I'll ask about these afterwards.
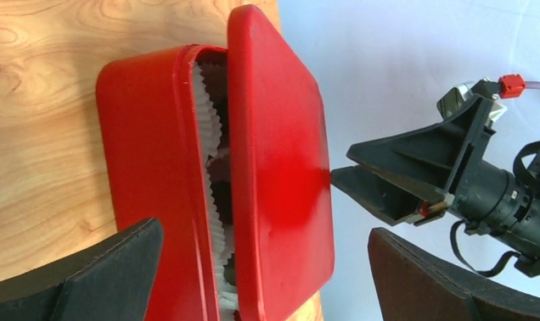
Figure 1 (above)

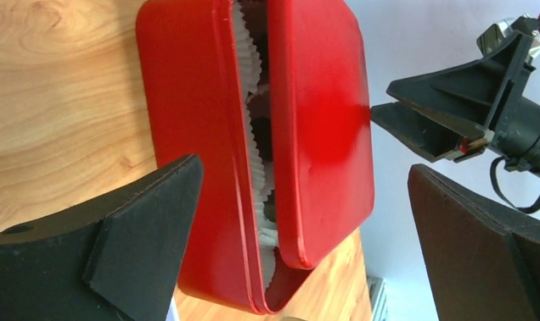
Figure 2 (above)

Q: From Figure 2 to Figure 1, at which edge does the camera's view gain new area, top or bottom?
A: Top.
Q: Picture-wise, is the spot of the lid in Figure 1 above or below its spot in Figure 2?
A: Below.
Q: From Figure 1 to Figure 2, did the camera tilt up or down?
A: Down.
